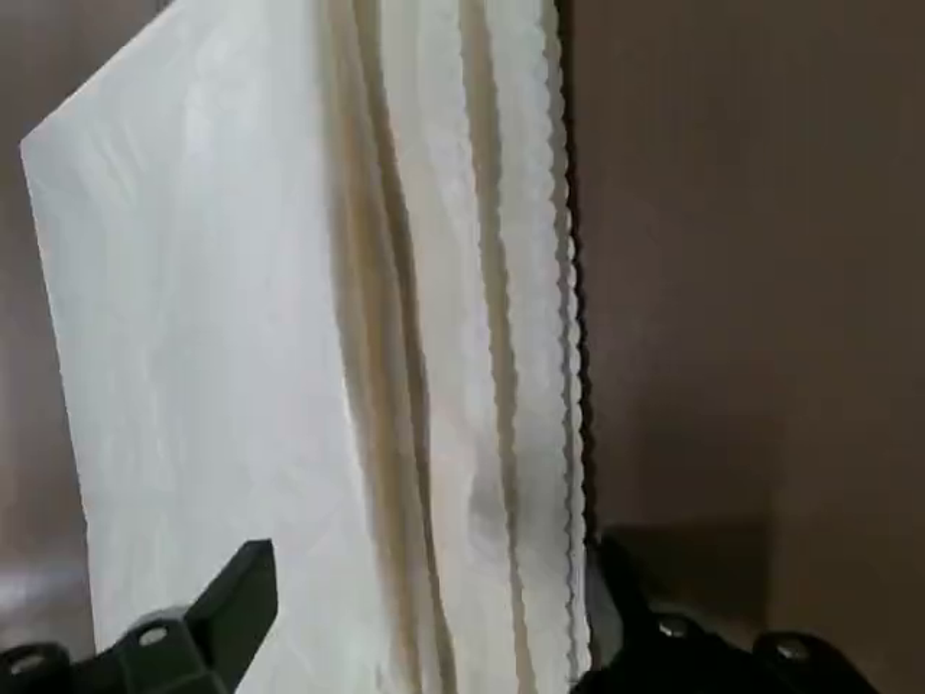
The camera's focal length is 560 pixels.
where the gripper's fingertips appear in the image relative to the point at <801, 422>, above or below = below
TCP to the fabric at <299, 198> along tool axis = 5 cm
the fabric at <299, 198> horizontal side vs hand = left
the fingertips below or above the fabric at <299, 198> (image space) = below
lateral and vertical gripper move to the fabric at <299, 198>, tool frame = 5 cm left, then 10 cm up
